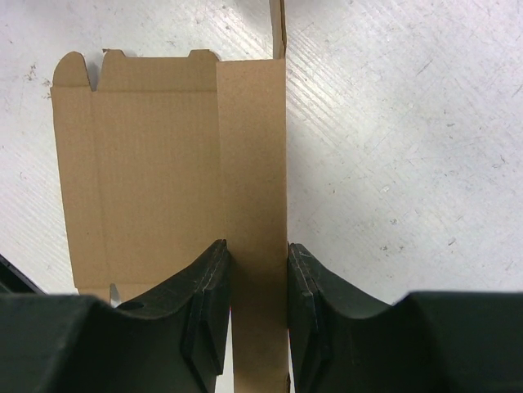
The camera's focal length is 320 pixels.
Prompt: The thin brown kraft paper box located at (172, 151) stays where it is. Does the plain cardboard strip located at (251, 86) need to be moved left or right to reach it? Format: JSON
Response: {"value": "left"}

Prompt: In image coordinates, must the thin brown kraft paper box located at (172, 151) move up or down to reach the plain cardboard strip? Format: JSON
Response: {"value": "up"}

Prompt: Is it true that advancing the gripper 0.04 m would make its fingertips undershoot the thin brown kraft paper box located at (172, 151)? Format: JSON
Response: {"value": true}

